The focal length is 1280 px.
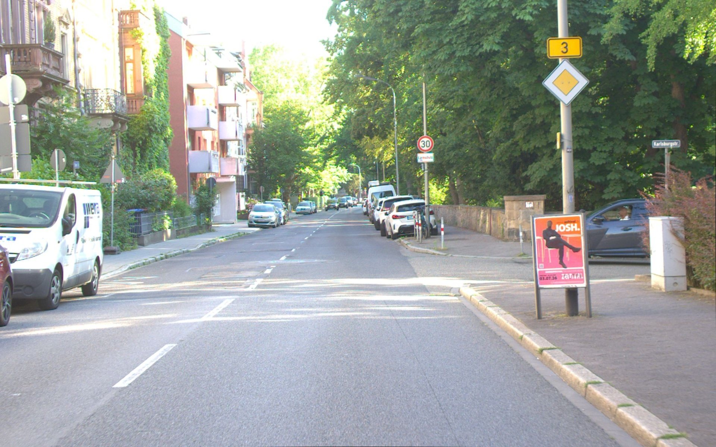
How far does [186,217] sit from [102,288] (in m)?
34.4

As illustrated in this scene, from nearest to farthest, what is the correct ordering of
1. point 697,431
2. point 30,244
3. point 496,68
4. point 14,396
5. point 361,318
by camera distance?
point 697,431 < point 14,396 < point 361,318 < point 30,244 < point 496,68

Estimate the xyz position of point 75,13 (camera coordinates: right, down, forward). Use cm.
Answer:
(-1015, -740, 4625)

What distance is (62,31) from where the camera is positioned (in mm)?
38449

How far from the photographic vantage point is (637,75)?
4210cm

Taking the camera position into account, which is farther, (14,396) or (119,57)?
(119,57)

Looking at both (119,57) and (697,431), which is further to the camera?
(119,57)

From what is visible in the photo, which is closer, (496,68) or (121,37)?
(496,68)

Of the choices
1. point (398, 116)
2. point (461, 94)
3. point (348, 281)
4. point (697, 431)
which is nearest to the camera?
point (697, 431)

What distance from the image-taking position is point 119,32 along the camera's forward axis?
55369mm

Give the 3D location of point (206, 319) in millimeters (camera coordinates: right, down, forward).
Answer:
(-1919, 1293, 16473)

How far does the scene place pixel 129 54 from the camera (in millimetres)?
56881

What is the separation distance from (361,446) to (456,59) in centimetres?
3183

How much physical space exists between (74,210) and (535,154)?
104 ft

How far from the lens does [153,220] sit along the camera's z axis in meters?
48.2

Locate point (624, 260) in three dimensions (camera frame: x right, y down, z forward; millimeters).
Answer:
(7104, 1087, 33715)

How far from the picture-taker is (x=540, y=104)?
4345 centimetres

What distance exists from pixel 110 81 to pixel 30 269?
34349mm

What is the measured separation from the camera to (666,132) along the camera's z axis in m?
41.0

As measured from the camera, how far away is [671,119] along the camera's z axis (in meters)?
41.6

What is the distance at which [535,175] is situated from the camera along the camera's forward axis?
48962 millimetres

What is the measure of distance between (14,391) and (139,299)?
1068cm

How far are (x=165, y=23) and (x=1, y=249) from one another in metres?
50.1
